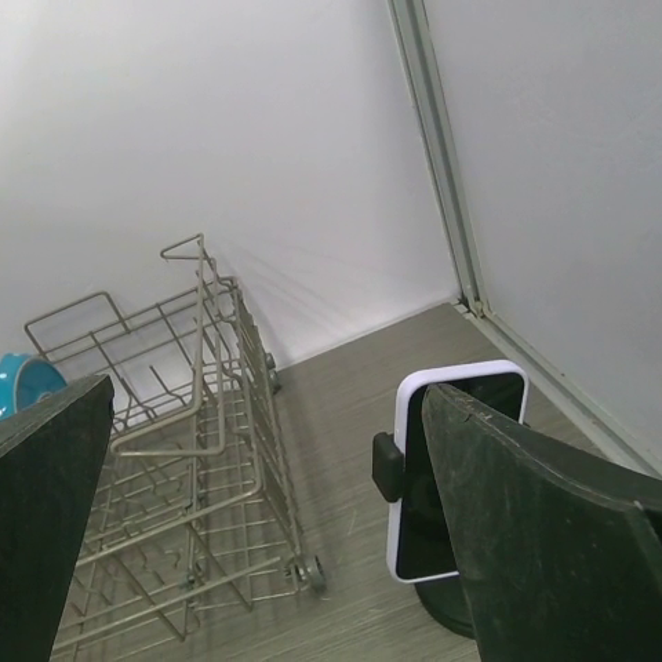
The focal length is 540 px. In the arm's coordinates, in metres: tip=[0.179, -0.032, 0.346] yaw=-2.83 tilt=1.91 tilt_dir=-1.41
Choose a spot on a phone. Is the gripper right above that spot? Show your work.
Phone: pixel (418, 541)
Spot straight below the gripper: below the picture
Error right in the picture ≈ 0.014 m
Error up in the picture ≈ 0.100 m
Picture right, in the arm's axes = (cos(yaw), sin(yaw)) = (cos(-2.83), sin(-2.83)) = (-0.952, -0.307)
Picture up, in the arm's axes = (-sin(yaw), cos(yaw)) = (0.307, -0.952)
Move = error right × picture right + error up × picture up = 0.014 × (-0.952, -0.307) + 0.100 × (0.307, -0.952) = (0.017, -0.099) m
New position = tip + move = (0.179, -0.032) + (0.017, -0.099) = (0.196, -0.131) m
Length of the move = √(0.017² + (-0.099)²) = 0.100 m
Lined up (within 0.02 m)? 0.100 ≥ 0.02, so no
